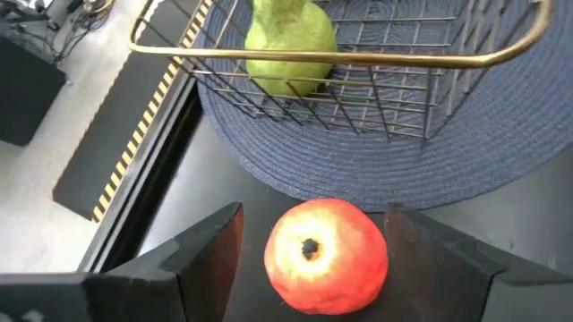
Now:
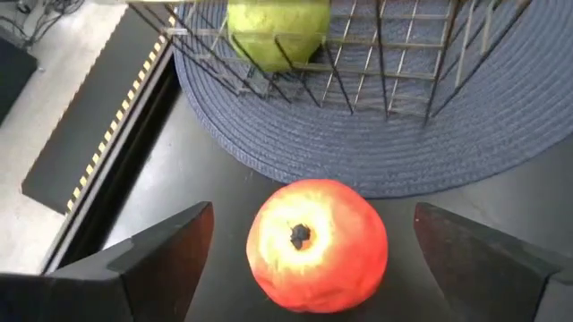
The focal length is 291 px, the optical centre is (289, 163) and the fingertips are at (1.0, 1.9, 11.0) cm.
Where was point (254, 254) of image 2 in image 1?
[271, 264]
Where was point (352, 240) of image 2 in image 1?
[354, 252]
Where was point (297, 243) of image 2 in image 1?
[307, 255]
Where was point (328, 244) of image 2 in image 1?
[334, 255]
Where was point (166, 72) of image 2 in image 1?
[190, 96]
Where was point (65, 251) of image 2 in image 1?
[108, 254]
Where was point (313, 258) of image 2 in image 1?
[321, 267]
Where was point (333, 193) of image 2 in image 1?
[338, 211]
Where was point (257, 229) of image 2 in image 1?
[273, 242]
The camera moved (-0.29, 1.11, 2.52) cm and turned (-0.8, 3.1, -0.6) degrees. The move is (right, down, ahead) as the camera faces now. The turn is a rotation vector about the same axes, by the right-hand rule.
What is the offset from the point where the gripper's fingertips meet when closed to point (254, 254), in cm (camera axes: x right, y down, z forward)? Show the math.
In image 1: (271, 264)
Lens distortion: small
Corrected for the turn = (271, 264) rotated by (0.8, -3.1, 0.6) degrees = (254, 260)
Parallax in y = 260 - 254 = 6 px, too small to triangulate
Estimated depth ~ 14.5 cm
Right of the camera = (x - centre x) * depth / focal length = (254 - 289) * 14.5 / 291 = -1.7 cm
Down from the camera = (y - centre y) * depth / focal length = (254 - 163) * 14.5 / 291 = 4.5 cm
From the fingertips = (right, down, depth) - fingertips = (-1.7, 4.5, 14.5) - (1.0, 1.9, 11.0) = (-2.7, 2.6, 3.5) cm
Between the fingers? no
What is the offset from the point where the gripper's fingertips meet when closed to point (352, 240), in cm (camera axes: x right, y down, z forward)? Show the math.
In image 1: (354, 252)
Lens distortion: small
Corrected for the turn = (354, 252) rotated by (0.8, -3.1, 0.6) degrees = (337, 247)
Parallax in x = 337 - 352 = -15 px
Pixels from centre = 337 - 289 = 48 px
Depth = (focal length * move right - pixels from centre * move ahead) / parallax = (291 * (-0.29) - 48 * 2.52) / (-15) = (-84.39 - 120.96) / (-15) = -205.35 / (-15) = 13.7 cm
Right of the camera = (x - centre x) * depth / focal length = (352 - 289) * 13.7 / 291 = 3.0 cm
Down from the camera = (y - centre y) * depth / focal length = (240 - 163) * 13.7 / 291 = 3.6 cm
From the fingertips = (right, down, depth) - fingertips = (3.0, 3.6, 13.7) - (1.0, 1.9, 11.0) = (2.0, 1.7, 2.7) cm
Between the fingers? no
